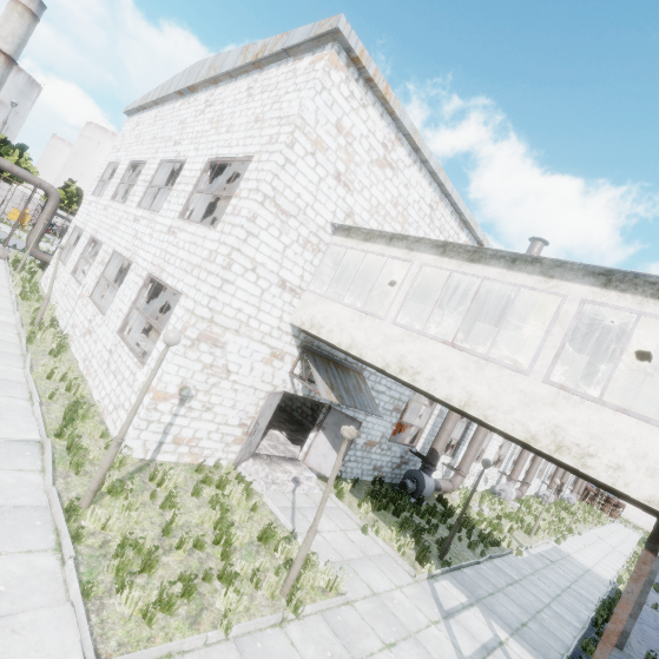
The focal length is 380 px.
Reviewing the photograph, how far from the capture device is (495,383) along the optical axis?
661 centimetres

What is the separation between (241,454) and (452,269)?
7.21m

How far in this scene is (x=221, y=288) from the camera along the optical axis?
8960 mm

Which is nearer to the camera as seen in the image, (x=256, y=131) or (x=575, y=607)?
(x=256, y=131)

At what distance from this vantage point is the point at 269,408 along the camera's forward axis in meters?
10.7

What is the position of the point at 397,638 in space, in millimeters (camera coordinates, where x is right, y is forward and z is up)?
(1321, 7398, -5981)

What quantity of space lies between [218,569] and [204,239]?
7378 mm

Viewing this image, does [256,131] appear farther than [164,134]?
No

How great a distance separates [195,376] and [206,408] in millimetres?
1026

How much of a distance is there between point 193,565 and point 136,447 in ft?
11.1

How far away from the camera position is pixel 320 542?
9349mm

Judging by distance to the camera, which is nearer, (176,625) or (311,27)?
(176,625)

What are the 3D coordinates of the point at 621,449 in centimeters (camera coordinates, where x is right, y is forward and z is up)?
(404, 528, -166)

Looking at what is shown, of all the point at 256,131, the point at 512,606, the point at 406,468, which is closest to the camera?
the point at 256,131

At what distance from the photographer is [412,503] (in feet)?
48.8

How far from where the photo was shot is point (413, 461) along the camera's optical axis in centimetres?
1823

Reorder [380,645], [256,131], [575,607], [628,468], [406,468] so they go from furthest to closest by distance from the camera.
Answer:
[406,468], [575,607], [256,131], [380,645], [628,468]

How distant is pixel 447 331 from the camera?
1656cm

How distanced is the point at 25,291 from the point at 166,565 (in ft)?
54.0

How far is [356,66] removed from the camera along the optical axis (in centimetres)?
945

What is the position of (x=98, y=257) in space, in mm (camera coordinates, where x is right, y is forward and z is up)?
(-9640, 15583, 3008)

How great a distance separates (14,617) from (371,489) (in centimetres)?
1136

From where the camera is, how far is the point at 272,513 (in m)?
9.59
